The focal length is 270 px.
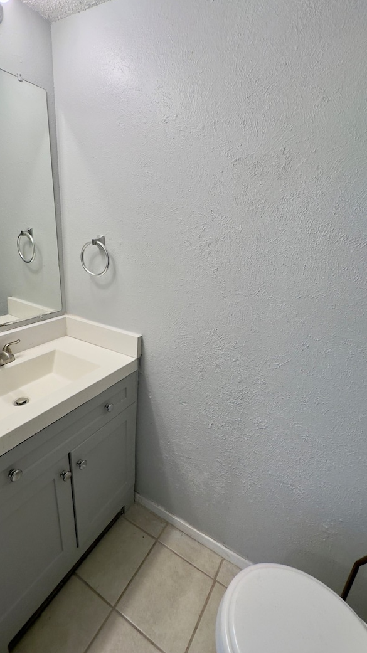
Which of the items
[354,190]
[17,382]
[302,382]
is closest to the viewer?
[354,190]

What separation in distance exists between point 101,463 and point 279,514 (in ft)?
2.39

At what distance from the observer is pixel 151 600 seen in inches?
43.4

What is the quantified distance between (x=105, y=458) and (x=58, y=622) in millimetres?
570

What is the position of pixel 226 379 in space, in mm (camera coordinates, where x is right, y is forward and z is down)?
(159, 1035, 197)

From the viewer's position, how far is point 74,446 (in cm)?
98

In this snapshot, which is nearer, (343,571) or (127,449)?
(343,571)

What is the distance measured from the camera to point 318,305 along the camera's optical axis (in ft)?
2.68

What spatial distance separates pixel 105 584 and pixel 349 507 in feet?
3.33

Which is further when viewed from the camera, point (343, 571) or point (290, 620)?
point (343, 571)

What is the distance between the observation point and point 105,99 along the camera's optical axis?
3.31 ft

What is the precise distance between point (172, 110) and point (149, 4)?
0.33m

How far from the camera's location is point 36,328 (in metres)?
1.26

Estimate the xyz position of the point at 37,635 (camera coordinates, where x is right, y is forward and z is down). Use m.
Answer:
(-0.52, 0.98, 1.11)

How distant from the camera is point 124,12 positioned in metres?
0.91

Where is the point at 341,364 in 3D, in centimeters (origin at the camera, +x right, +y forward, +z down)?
(47, 82, 11)

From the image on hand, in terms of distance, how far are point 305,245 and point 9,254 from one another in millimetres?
1190

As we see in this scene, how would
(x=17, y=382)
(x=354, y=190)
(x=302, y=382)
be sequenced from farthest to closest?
(x=17, y=382), (x=302, y=382), (x=354, y=190)

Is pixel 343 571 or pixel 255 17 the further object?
pixel 343 571

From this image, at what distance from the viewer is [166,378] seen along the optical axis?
3.87 feet

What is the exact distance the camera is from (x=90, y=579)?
1.15 meters

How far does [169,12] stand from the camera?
2.76 feet

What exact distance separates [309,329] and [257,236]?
33 centimetres
